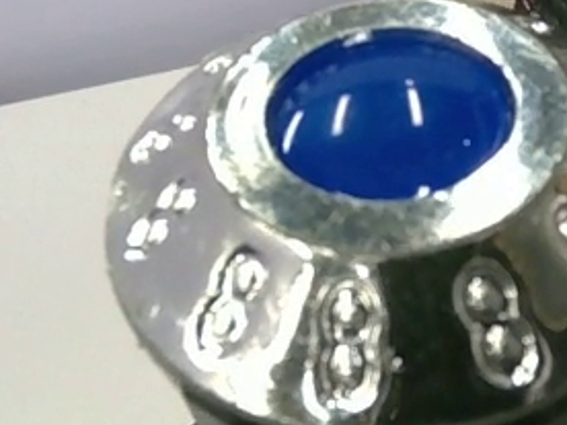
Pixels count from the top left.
How far does the knob @ (x=397, y=249) lie from the point of view of this shot? Use millimetres.

55 mm

Give the depth of the point at (x=204, y=189) relative to the camera. Use millimetres.

64 mm

If I'm looking through this camera, how far away is the point at (x=524, y=56)? Use millimetres.

64 mm

camera to the point at (x=498, y=116) longer than camera to the point at (x=46, y=167)? Write 1 for yes and 0 for no.

0

What is the depth value of the point at (x=370, y=183)? Use millimetres.

60 mm

How far is the point at (x=52, y=157) away from the knob @ (x=397, y=249)? Use millimetres.

874 mm

Estimate the real-world distance between the point at (x=155, y=177) and the point at (x=498, y=116). Use millimetres.

25 mm

Does the point at (x=155, y=177) or the point at (x=52, y=157) sit farther from the camera?

The point at (x=52, y=157)

